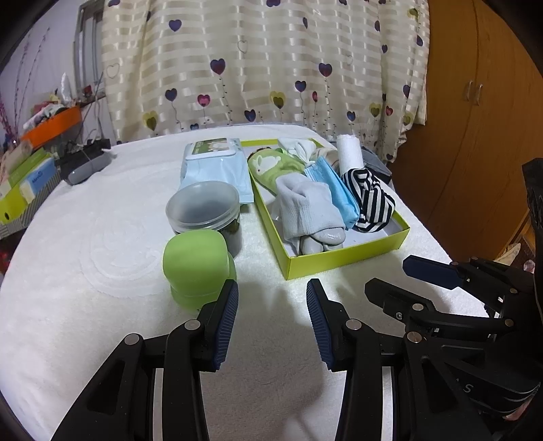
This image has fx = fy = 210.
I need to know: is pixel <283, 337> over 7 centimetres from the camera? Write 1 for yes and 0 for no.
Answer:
1
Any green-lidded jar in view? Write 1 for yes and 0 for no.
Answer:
1
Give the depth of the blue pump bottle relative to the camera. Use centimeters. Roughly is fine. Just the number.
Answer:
blue pump bottle not found
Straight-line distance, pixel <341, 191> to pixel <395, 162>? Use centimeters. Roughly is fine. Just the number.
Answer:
99
